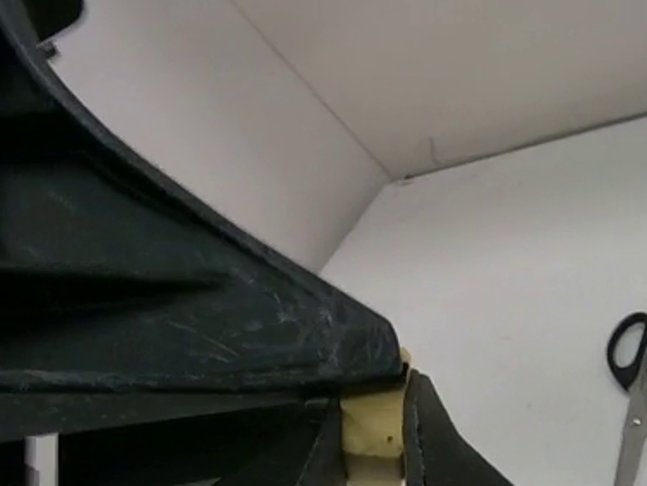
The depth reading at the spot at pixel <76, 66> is 81.8 cm.
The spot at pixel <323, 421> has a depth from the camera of 11.1 cm.
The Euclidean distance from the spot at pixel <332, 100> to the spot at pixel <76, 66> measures 32.1 cm.
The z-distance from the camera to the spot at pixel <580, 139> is 68.1 cm.
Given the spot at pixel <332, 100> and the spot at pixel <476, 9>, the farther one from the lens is the spot at pixel <332, 100>.
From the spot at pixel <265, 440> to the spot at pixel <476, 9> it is 63.6 cm.
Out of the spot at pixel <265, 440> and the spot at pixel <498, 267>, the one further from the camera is the spot at pixel <498, 267>.
